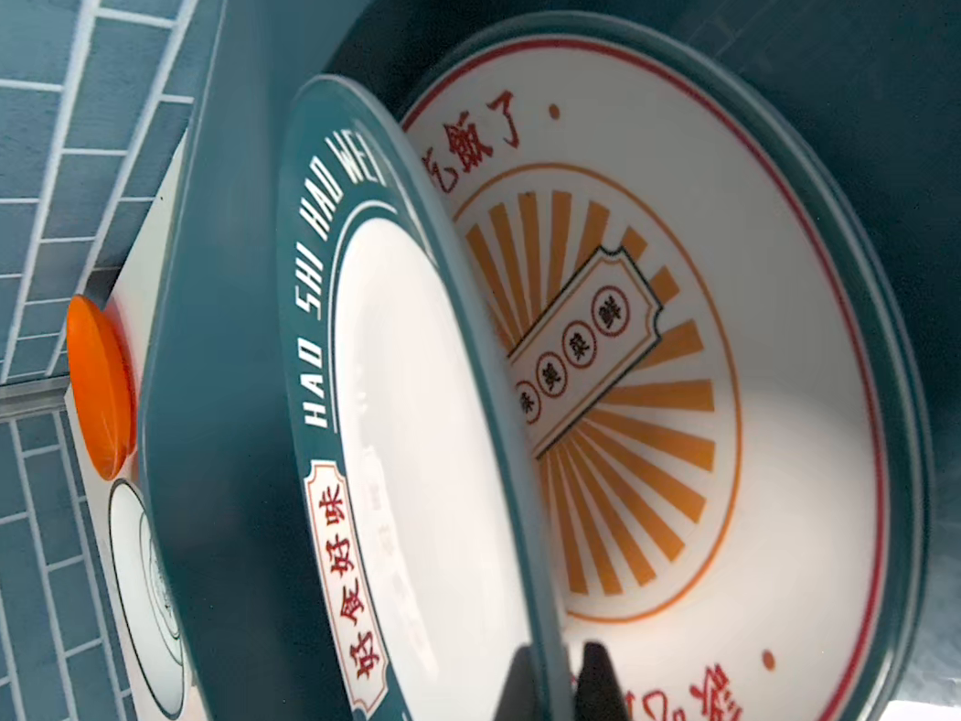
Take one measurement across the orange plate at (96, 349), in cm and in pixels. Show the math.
Physical span ~ 14.6 cm
Edges: (88, 299), (116, 475)
Span in the image = sqrt((116 - 88)**2 + (475 - 299)**2) = 178 px
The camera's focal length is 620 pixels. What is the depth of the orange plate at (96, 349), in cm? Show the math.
Depth = focal length * physical span / span in the image = 620 * 14.6 / 178 = 50.9 cm
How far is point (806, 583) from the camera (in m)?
0.112
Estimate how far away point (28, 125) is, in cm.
36.1
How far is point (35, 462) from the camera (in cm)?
74.0
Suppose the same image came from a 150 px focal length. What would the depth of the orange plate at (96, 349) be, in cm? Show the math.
Depth = focal length * physical span / span in the image = 150 * 14.6 / 178 = 12.3 cm
